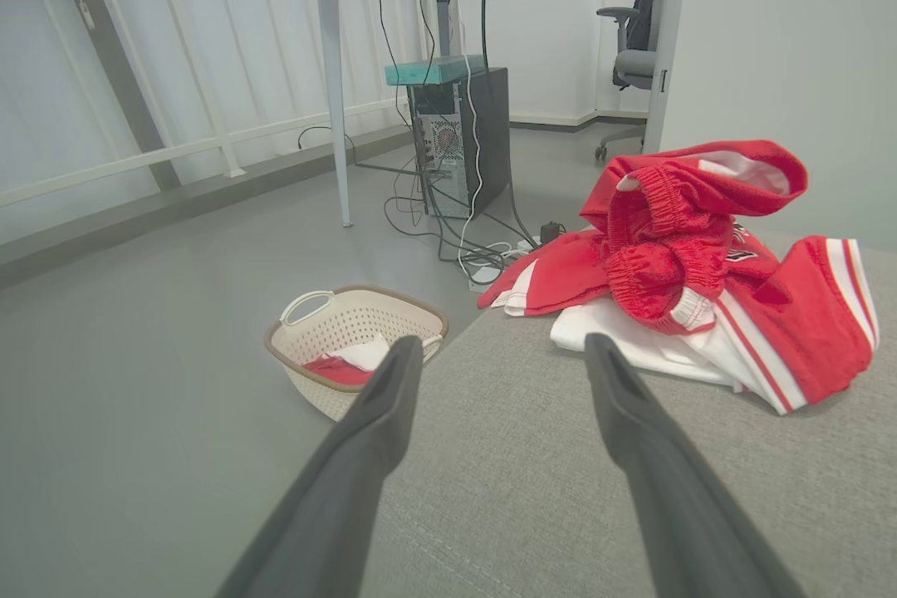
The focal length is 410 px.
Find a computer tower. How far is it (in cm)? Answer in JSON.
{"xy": [445, 146], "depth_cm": 137.3}
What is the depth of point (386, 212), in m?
1.69
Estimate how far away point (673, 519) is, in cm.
6.1
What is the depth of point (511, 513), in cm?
21.5
